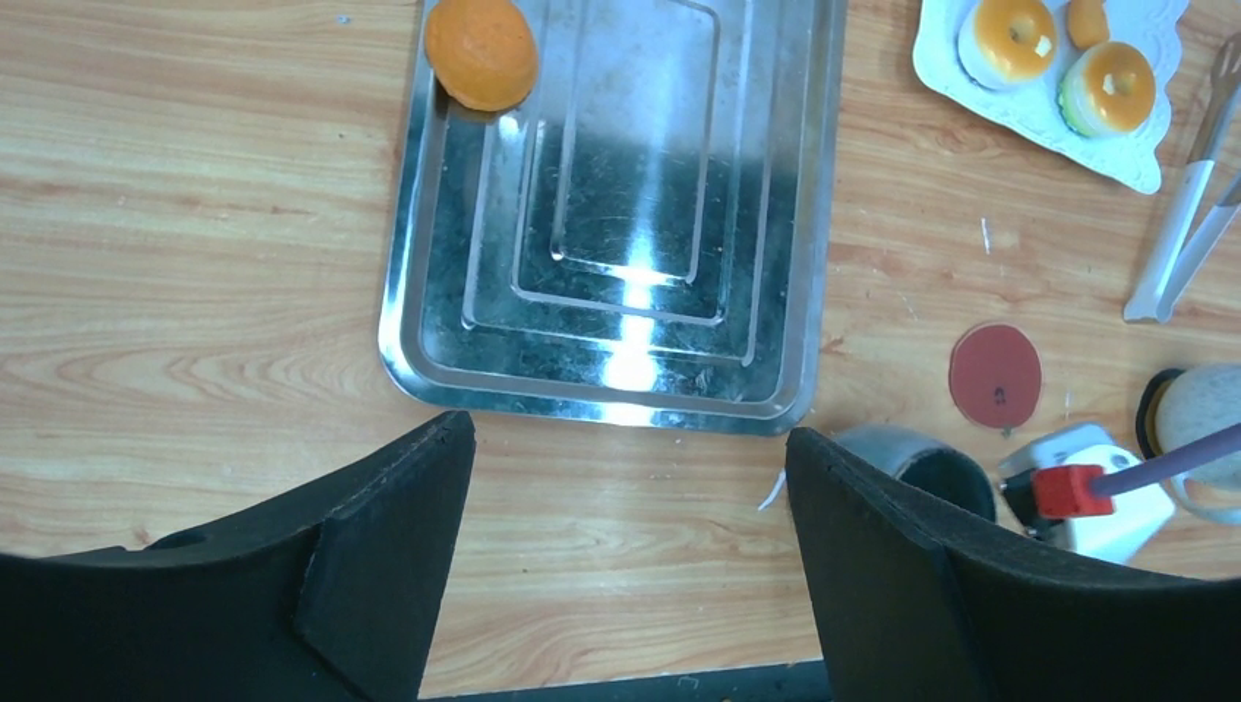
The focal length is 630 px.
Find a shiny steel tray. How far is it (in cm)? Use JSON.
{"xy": [609, 263], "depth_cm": 37.0}
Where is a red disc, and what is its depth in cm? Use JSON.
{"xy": [992, 369], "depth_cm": 45.7}
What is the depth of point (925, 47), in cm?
42.7
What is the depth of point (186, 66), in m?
0.31
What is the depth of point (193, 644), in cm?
5.6
